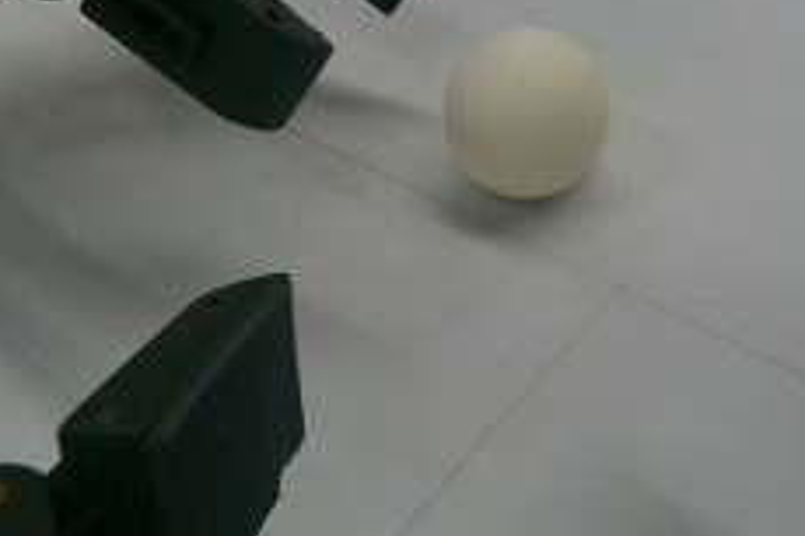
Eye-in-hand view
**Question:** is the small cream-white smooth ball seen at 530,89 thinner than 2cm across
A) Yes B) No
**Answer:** B

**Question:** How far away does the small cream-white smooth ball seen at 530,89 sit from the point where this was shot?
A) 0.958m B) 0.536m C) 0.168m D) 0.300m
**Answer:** C

